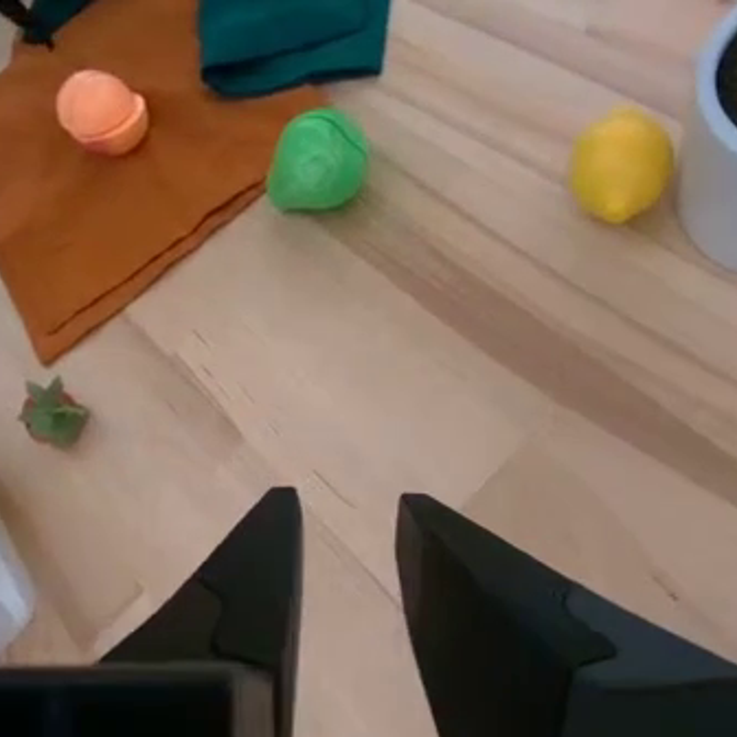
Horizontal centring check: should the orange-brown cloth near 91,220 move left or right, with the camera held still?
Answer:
Right
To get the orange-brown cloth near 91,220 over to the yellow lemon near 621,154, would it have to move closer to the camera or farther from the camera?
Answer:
Closer
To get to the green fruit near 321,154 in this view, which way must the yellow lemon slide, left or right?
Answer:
Left
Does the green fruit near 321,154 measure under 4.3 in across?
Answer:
Yes
